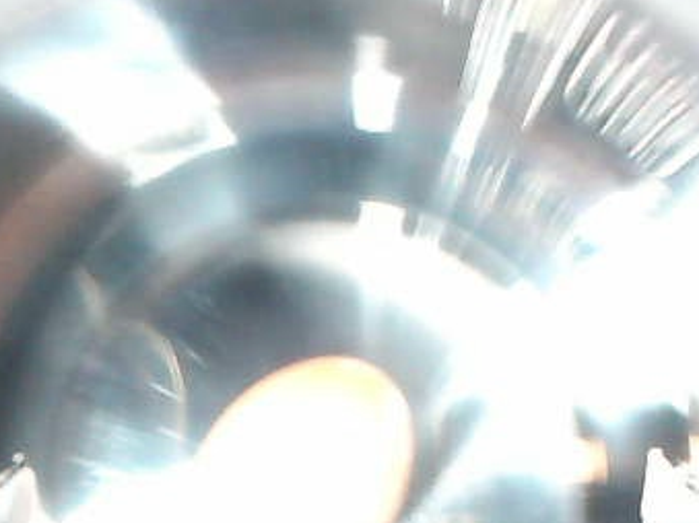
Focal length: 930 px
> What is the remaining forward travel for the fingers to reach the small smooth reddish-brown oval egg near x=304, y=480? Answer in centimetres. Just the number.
10.7
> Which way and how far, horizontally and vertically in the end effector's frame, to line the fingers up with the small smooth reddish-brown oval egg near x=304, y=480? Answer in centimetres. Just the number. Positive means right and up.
[-1.5, -6.6]
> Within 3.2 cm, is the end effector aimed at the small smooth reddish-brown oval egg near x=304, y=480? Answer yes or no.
No.
